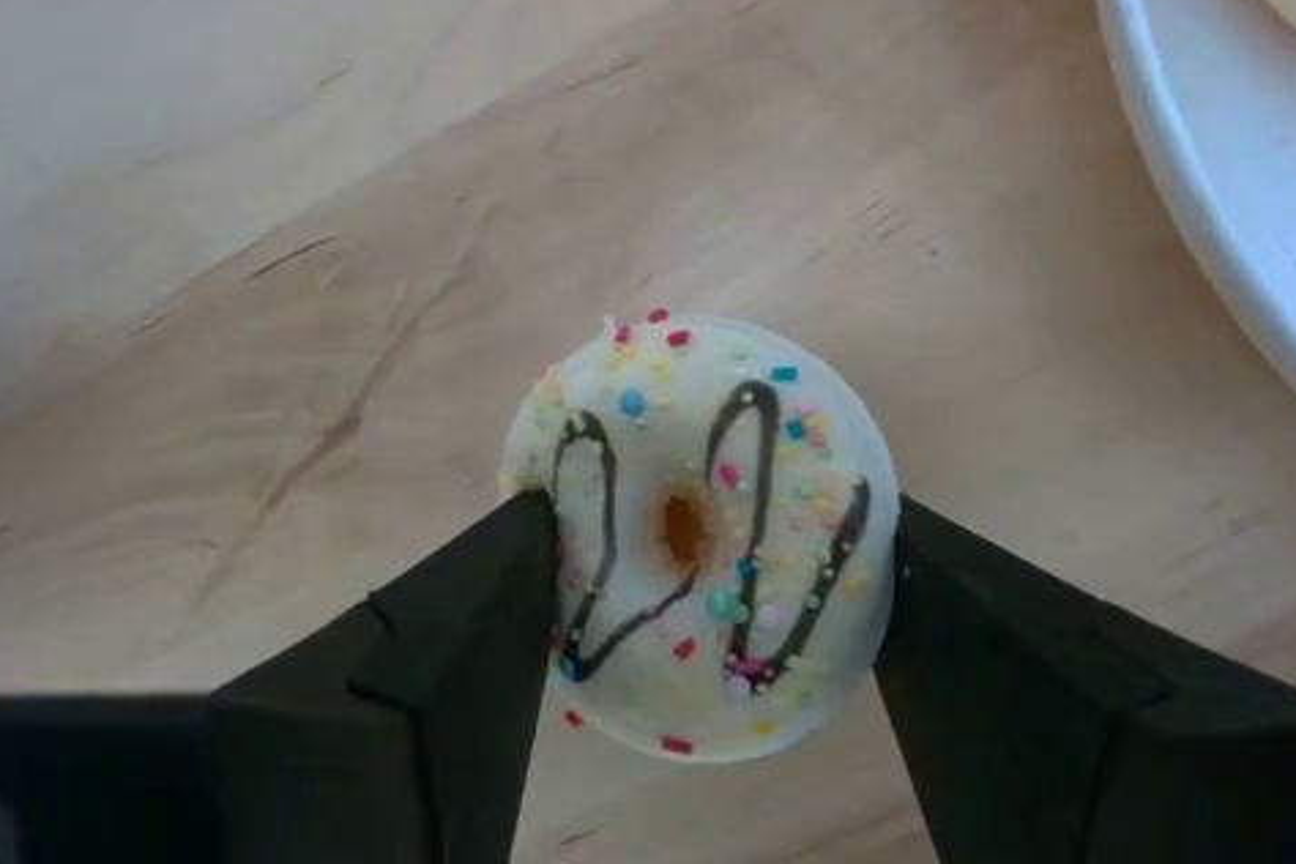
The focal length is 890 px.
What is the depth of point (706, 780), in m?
0.11
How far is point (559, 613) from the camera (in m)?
0.10
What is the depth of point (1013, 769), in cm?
7.0
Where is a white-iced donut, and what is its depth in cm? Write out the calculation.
Location: (695, 438)
Edges: (652, 312), (774, 749)
Size in pixels = sqrt((774 - 652)**2 + (749 - 312)**2) = 454 px
True size ~ 4.8 cm
Distance from the camera = focal length * true size / size in pixels = 890 * 4.8 / 454 = 9.4 cm
